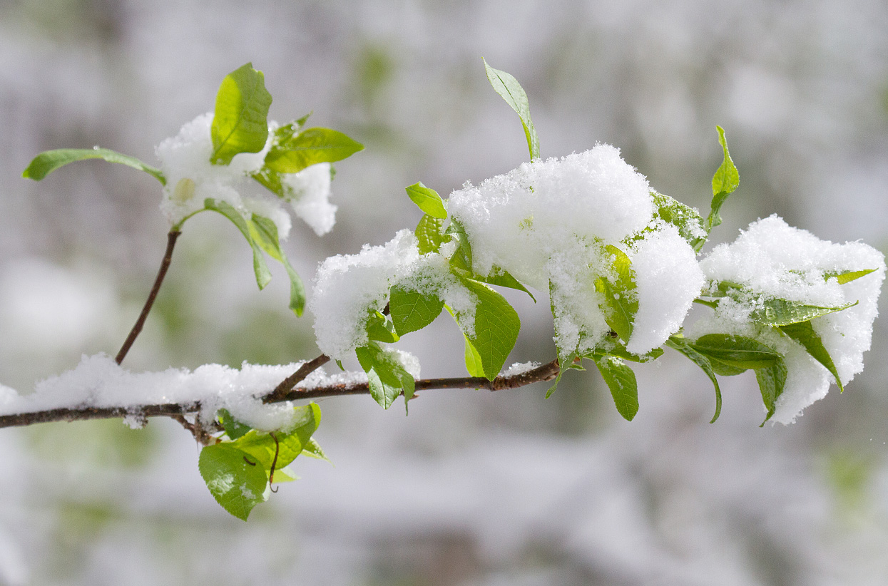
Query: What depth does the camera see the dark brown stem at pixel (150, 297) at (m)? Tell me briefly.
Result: Maybe 0.223 m.
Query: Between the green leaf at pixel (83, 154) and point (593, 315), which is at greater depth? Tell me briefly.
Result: The farther one is the green leaf at pixel (83, 154).
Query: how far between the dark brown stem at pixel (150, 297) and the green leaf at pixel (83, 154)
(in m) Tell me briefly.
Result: Just about 0.052 m.
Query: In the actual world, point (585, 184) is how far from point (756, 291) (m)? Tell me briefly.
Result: Best guess: 0.059 m.
